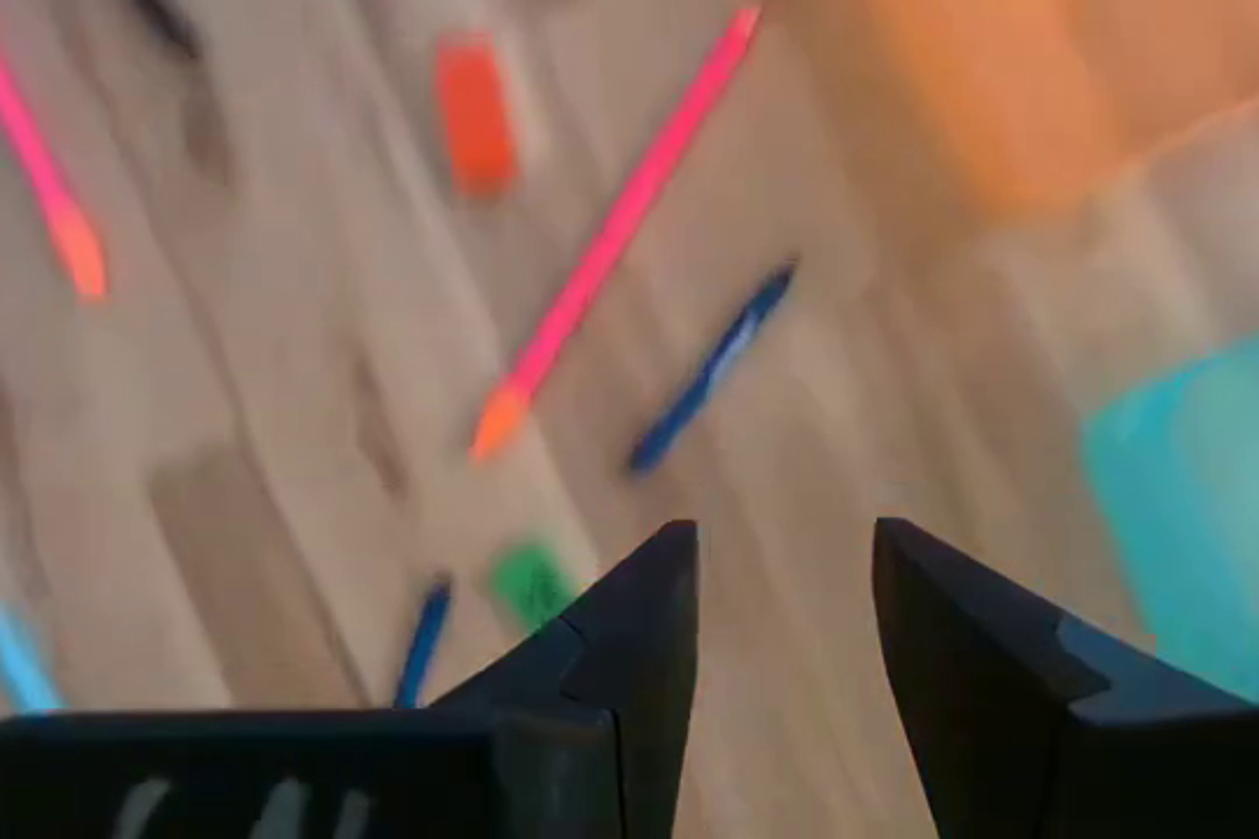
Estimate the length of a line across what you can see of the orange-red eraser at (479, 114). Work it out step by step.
True span ≈ 2.4 cm
Edge pixels: (442, 122), (510, 108)
Apparent span = √((510 − 442)² + (122 − 108)²) = 69 px
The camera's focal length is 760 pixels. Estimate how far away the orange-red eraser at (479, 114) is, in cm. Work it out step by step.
Distance from the camera = focal length × true span / apparent span = 760 × 2.4 / 69 = 26.4 cm
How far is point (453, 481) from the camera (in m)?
0.255
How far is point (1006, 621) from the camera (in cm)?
7.4
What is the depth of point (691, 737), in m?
0.251
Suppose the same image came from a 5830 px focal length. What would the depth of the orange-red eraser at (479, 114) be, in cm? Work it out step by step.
Distance from the camera = focal length × true span / apparent span = 5830 × 2.4 / 69 = 202.8 cm
